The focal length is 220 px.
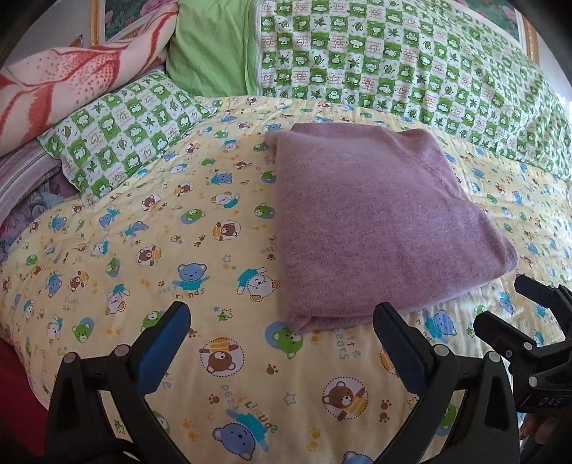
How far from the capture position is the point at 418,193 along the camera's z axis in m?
0.175

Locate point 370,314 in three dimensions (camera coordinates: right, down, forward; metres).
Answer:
(0.063, 0.052, 0.142)

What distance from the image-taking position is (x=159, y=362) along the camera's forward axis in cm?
6.9

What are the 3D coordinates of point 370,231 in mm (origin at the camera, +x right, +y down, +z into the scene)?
(69, -7, 163)

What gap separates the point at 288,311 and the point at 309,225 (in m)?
0.067

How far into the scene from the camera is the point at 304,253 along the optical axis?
16.1 cm

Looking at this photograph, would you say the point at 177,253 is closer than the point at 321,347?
No

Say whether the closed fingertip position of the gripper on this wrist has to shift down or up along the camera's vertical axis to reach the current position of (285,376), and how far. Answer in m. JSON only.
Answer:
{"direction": "down", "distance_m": 0.056}

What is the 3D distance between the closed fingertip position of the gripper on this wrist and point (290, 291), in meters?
0.022

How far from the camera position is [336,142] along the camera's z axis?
0.801ft

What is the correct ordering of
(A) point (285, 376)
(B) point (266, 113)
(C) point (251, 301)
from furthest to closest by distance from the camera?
(B) point (266, 113) → (C) point (251, 301) → (A) point (285, 376)

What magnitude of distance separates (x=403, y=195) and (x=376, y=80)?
39.7cm

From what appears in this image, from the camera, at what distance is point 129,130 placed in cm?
30.1

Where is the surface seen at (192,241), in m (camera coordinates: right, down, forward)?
(-0.095, 0.001, 0.221)

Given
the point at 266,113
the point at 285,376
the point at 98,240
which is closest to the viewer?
the point at 285,376

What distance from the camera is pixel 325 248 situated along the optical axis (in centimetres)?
16.0

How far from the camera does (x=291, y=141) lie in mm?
245

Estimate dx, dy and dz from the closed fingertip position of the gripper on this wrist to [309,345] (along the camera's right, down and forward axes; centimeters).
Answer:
(2.0, 4.0, 1.4)

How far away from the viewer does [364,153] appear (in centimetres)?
22.4

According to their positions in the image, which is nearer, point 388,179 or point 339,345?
point 339,345

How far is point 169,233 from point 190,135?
0.268m

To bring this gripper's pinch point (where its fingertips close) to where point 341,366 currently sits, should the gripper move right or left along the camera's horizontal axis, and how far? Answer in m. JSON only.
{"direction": "right", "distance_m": 0.041}

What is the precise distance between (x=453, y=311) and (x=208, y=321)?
21.9cm

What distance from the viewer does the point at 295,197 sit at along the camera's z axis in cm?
18.7

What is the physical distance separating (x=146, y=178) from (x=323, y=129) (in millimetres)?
301

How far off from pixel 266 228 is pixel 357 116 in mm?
356
